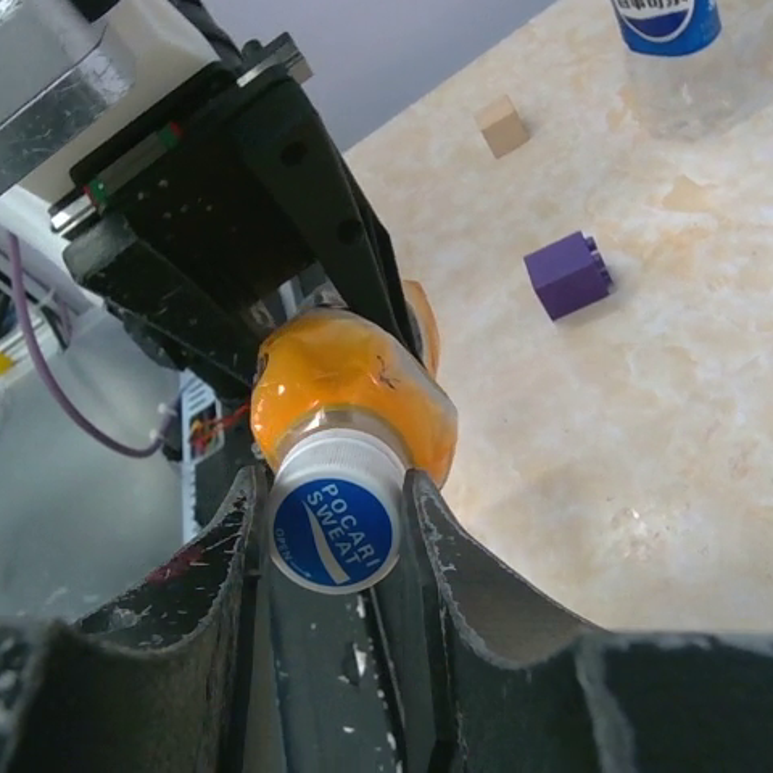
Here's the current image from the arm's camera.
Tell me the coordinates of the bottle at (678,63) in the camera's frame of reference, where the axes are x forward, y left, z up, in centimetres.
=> (41.7, -19.0, 19.8)
